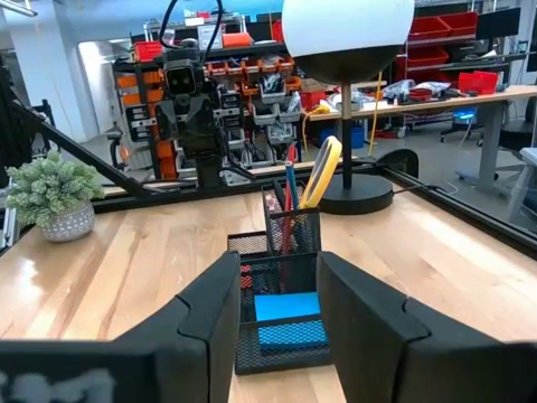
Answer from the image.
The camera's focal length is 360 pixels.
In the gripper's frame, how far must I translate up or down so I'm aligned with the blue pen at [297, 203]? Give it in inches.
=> Down by 3.3 inches
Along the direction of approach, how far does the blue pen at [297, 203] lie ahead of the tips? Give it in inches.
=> 10.9 inches
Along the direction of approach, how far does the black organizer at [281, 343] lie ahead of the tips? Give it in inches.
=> 6.4 inches
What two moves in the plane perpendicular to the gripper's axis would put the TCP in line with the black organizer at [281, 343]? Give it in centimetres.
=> Right by 2.4 centimetres, down by 17.5 centimetres
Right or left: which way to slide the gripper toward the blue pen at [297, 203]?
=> Right
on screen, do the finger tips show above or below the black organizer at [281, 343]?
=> Above
